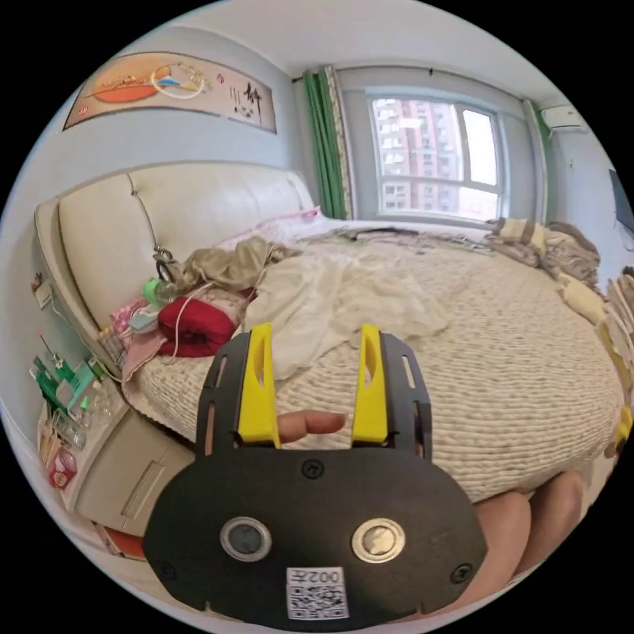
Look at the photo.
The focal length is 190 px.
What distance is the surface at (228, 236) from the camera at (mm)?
I'd say 866 mm.
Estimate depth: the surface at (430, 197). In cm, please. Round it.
Depth: 198 cm.
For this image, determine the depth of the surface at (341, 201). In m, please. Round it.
About 2.13 m from the camera.
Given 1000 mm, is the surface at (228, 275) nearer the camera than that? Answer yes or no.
Yes.
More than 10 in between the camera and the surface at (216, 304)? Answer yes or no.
Yes.
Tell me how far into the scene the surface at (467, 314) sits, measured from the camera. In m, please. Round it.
I'd estimate 0.38 m.
